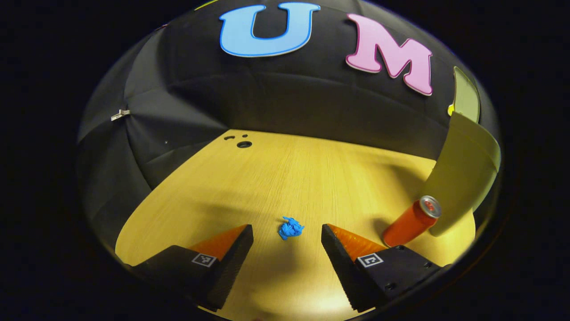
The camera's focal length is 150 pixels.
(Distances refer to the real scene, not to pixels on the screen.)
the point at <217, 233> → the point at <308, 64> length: 51.6 cm.
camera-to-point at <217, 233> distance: 19.4 cm.
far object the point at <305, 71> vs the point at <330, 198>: The point at <305, 71>.
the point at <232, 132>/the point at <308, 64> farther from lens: The point at <232, 132>.
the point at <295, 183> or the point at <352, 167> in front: The point at <295, 183>.
